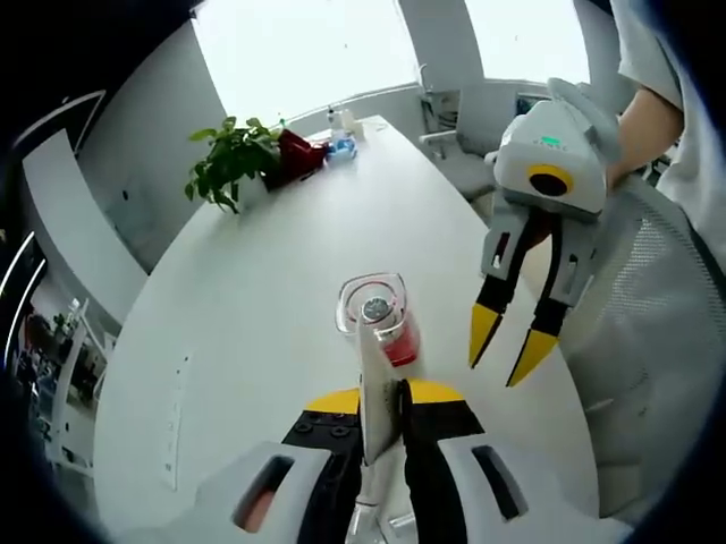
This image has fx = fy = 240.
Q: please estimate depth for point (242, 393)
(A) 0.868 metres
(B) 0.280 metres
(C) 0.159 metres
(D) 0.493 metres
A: B
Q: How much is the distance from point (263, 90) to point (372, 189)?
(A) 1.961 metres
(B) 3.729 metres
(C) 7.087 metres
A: A
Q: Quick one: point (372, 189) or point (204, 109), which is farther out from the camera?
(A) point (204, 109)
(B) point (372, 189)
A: A
